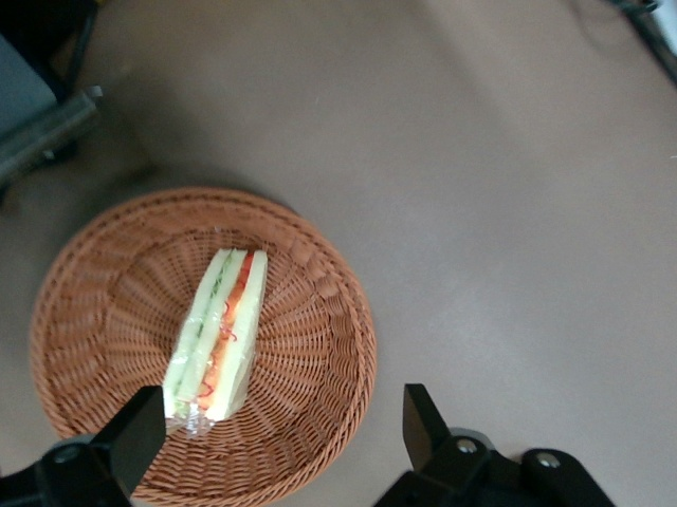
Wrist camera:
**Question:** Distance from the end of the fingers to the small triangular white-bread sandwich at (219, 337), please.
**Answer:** Roughly 163 millimetres

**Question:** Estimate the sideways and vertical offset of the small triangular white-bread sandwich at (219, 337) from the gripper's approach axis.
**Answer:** Left: 78 millimetres, then down: 30 millimetres

